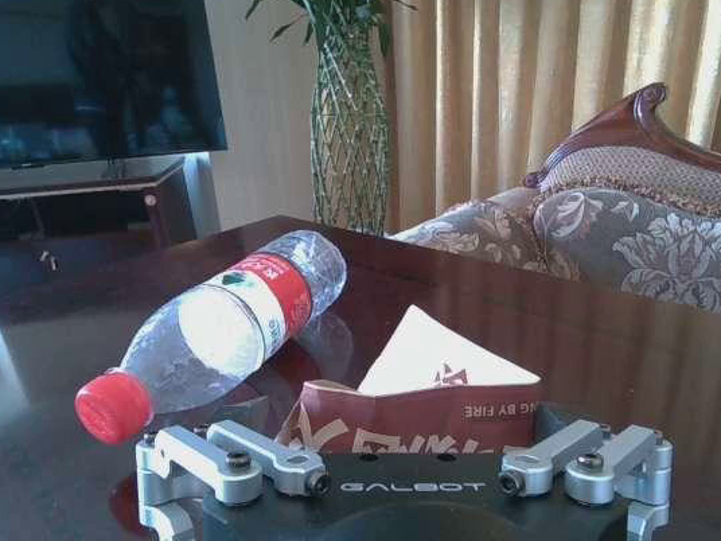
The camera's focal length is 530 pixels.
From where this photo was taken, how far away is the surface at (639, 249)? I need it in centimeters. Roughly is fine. 121cm
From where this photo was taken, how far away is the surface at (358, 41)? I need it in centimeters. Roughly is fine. 186cm
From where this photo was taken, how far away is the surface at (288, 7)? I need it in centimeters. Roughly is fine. 261cm
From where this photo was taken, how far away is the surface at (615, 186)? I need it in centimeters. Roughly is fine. 129cm
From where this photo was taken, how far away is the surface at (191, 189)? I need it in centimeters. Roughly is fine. 264cm
